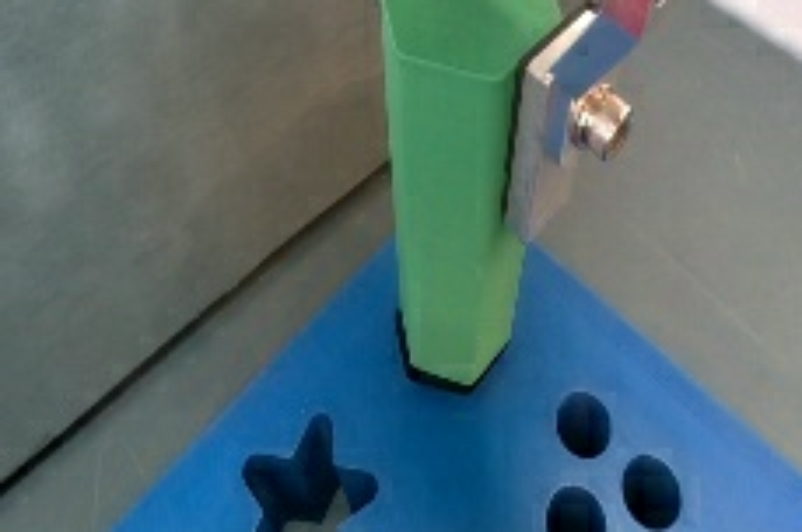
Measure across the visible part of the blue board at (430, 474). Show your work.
Real span ~ 20.7 cm
Edges: (169, 474), (796, 474)
Span in the image = 796 - 169 = 627 px
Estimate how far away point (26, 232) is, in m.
0.234
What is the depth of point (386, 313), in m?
0.213
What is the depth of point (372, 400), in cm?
19.5
